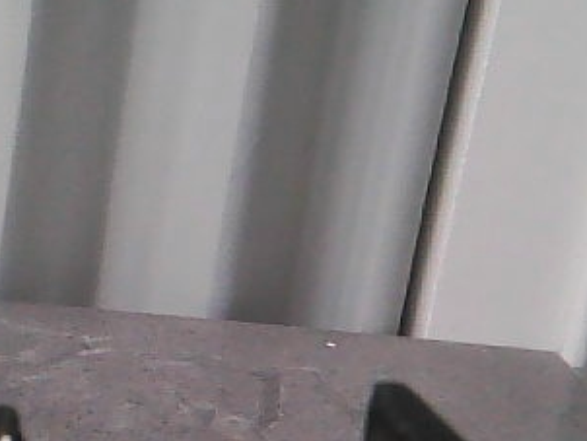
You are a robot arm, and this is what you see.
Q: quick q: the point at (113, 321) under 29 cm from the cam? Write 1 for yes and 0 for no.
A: 0
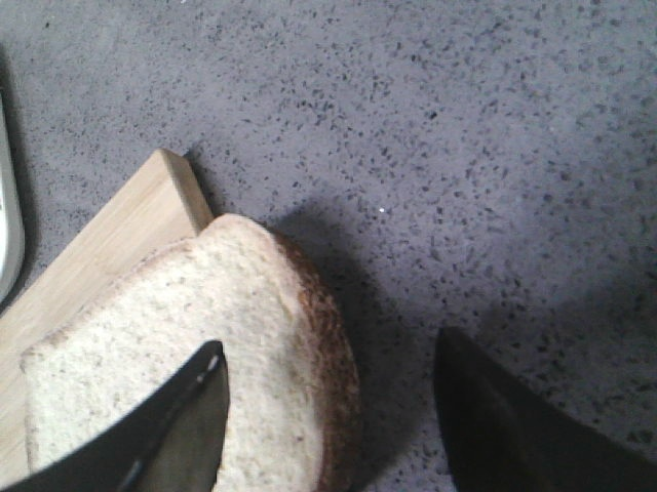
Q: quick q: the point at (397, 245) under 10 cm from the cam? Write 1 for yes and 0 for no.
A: 0
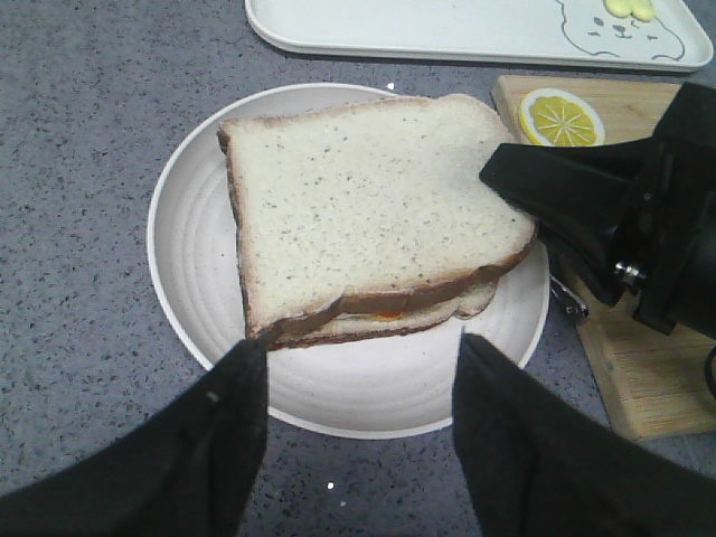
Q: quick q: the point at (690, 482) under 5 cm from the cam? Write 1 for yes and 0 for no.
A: 0
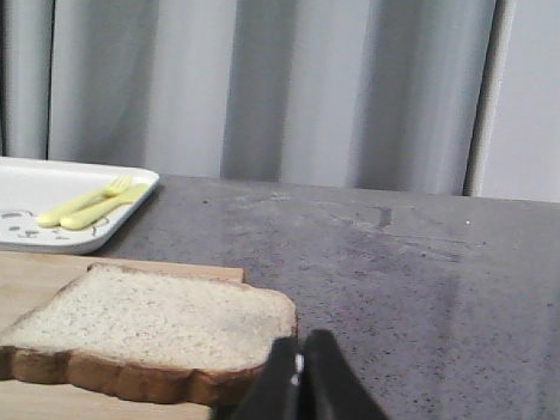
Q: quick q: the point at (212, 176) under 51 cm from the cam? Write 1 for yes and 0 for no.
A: 0
